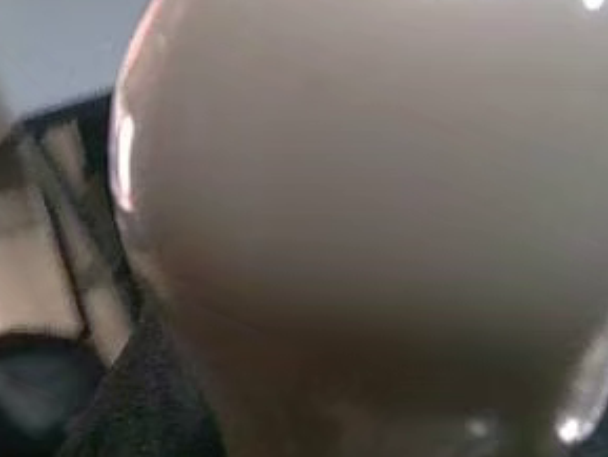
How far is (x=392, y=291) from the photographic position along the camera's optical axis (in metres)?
0.06

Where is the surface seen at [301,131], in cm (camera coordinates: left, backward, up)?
(0.0, -5.5, 0.6)

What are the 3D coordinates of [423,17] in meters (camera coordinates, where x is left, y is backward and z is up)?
(-0.008, -0.054, 0.013)

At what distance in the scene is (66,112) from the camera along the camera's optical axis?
0.56 m

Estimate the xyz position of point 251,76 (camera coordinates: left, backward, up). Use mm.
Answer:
(3, -57, 10)

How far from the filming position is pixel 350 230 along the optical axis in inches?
2.19

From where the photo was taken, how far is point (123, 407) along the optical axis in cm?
6.6

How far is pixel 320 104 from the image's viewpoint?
0.06 metres

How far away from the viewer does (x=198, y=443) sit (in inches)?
2.47

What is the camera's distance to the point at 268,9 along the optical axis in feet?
0.19

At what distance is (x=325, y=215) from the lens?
2.19 inches

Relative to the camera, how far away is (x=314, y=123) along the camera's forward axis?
0.06m
